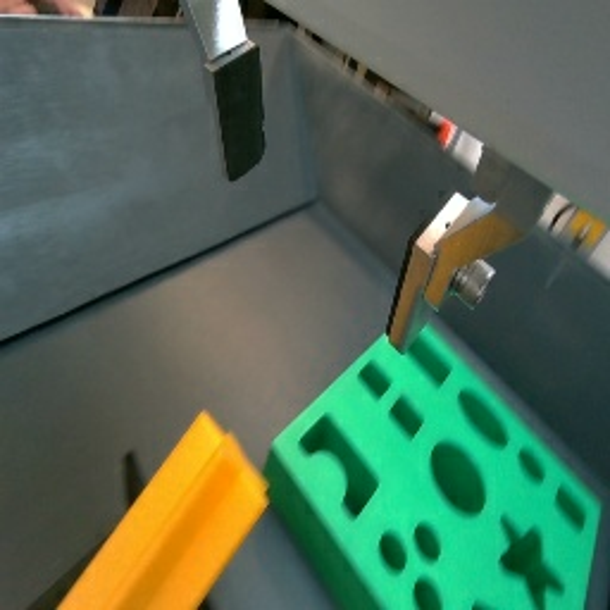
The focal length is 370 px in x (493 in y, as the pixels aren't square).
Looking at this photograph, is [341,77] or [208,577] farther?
[341,77]

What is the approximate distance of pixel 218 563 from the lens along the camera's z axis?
0.608 feet

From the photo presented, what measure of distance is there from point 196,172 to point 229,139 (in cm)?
33.6

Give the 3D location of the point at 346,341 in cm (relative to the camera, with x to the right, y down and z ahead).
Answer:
(5.9, 3.4, 45.3)

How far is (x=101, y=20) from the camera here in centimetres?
39.8

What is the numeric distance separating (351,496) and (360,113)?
0.40 metres

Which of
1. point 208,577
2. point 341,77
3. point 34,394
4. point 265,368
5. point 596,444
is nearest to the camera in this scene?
point 208,577

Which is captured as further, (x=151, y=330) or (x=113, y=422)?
(x=151, y=330)

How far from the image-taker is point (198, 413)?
346 mm

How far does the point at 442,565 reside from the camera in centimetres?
27.6

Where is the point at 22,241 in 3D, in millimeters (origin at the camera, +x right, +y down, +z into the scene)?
(-251, -43, 335)

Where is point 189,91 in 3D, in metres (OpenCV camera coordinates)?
(-0.136, -0.200, 0.462)

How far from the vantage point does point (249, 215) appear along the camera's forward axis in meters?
0.51

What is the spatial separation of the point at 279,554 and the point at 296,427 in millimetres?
76

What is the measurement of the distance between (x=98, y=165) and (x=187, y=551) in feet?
1.05

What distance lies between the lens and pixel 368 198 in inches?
21.96

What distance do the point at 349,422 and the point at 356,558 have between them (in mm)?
85

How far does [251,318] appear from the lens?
43.0 centimetres

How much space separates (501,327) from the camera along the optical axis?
0.48 metres

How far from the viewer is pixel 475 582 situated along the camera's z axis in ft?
0.91

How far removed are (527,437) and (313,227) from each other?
1.126 feet

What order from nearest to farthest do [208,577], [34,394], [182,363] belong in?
[208,577] < [34,394] < [182,363]
